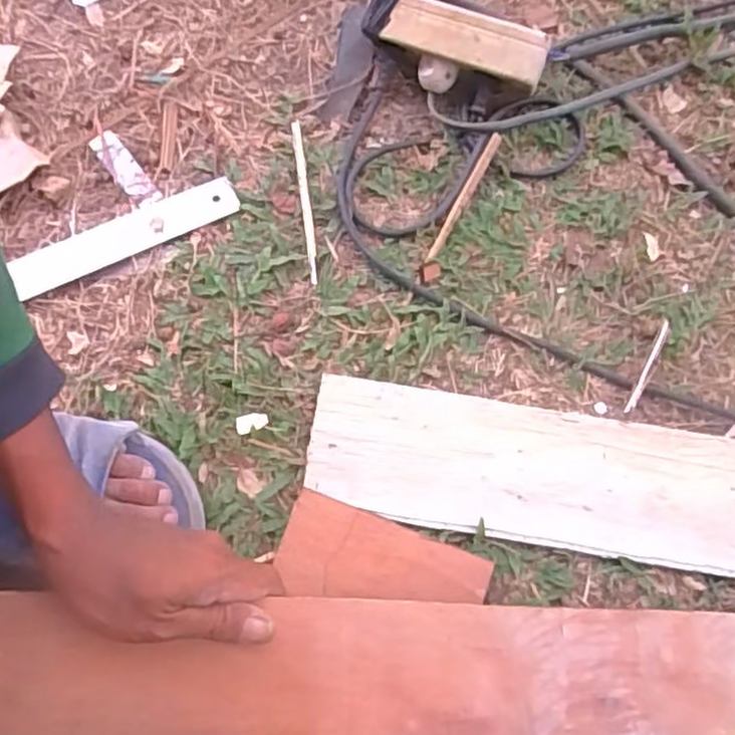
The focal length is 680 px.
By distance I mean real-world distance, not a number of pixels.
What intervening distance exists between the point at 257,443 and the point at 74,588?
0.543 feet

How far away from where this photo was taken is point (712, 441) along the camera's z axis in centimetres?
50.9

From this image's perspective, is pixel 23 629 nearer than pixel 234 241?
Yes

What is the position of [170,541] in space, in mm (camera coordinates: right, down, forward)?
(-120, 106, 415)

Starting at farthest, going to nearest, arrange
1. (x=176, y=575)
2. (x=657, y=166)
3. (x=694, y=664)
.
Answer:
(x=657, y=166)
(x=694, y=664)
(x=176, y=575)

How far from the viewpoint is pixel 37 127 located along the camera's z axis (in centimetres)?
60.2

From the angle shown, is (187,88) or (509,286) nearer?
(509,286)

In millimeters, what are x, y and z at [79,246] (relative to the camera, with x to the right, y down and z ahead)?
(-240, -101, 569)

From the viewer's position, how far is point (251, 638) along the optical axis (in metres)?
0.413

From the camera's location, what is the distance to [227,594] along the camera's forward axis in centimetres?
40.8

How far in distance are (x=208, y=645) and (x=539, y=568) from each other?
0.751 ft

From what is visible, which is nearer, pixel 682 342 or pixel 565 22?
pixel 682 342

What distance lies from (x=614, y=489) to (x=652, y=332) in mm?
134

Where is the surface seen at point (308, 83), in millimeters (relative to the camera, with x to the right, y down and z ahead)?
(-53, -257, 618)

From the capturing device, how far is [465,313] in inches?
21.31

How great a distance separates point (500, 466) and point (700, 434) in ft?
0.510

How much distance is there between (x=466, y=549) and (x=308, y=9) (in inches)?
19.96

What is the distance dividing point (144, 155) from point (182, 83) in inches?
3.02

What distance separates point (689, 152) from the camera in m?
0.602

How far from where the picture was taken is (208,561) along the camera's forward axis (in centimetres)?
40.5

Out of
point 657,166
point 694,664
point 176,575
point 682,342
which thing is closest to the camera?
point 176,575

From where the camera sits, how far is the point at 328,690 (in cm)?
41.7

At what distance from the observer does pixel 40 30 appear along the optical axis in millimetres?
637
